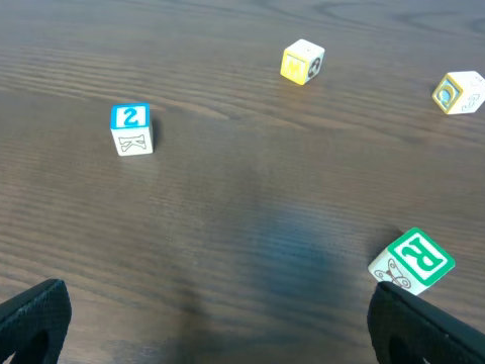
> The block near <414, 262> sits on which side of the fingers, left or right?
Right
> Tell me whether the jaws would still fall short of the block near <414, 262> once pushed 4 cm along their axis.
Yes
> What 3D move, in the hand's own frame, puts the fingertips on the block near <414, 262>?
Right 11.7 cm, down 5.4 cm, forward 8.1 cm
